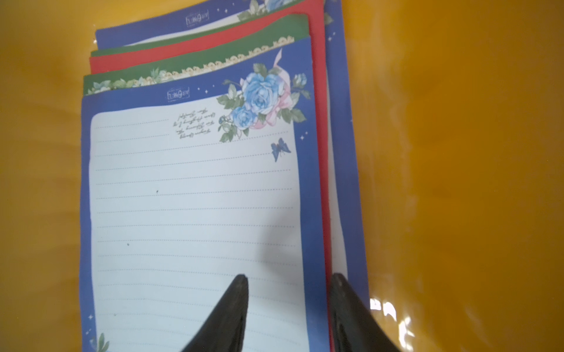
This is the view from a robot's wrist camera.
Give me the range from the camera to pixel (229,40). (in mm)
115 millimetres
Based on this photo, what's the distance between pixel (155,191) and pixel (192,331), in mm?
84 millimetres
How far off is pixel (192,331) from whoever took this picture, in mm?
120 millimetres
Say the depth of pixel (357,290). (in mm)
97 millimetres
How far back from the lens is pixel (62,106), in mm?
129 millimetres
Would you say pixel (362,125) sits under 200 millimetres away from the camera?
Yes
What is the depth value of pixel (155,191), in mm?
125 millimetres
